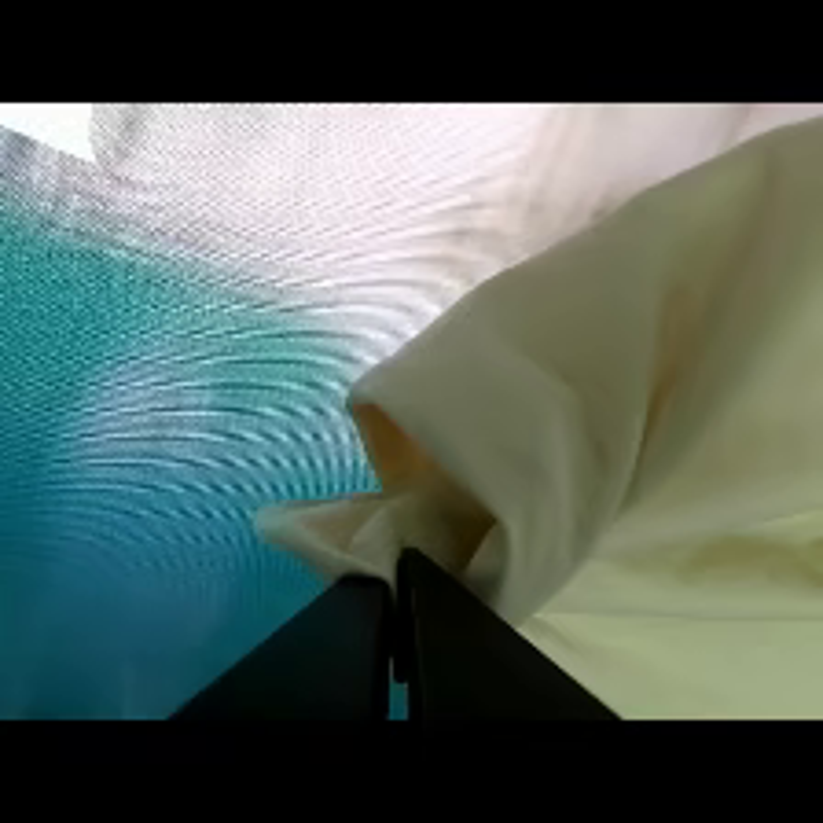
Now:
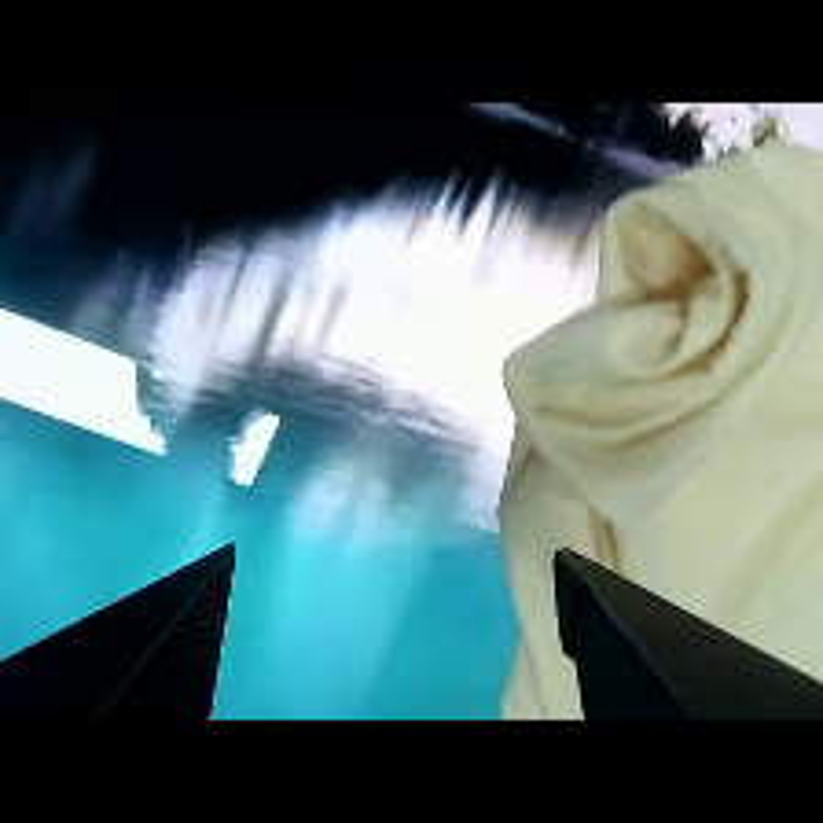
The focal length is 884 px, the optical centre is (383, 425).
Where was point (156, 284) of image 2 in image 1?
out of view
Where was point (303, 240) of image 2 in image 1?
out of view
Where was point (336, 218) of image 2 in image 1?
out of view
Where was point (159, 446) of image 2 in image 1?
out of view
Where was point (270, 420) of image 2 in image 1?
out of view
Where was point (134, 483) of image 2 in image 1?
out of view
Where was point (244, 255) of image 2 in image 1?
out of view
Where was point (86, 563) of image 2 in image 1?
out of view
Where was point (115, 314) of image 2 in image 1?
out of view
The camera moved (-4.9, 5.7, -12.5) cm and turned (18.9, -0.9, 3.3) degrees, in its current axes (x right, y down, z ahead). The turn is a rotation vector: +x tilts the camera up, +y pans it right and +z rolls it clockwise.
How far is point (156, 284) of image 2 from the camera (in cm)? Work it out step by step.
Same point in image 1: out of view, so can't triangulate
Depth ≈ 30.7 cm
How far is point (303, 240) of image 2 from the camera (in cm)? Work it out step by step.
Same point in image 1: out of view, so can't triangulate
Depth ≈ 31.2 cm
